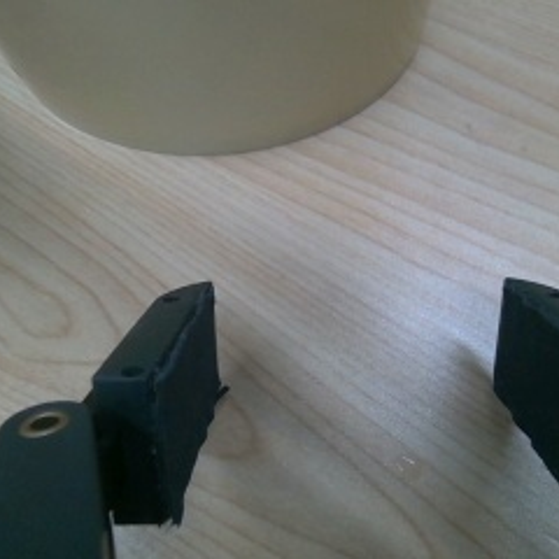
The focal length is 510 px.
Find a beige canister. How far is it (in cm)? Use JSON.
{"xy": [199, 61], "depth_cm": 11.0}
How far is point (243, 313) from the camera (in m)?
0.12
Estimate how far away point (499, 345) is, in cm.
9.1
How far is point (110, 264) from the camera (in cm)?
12.2
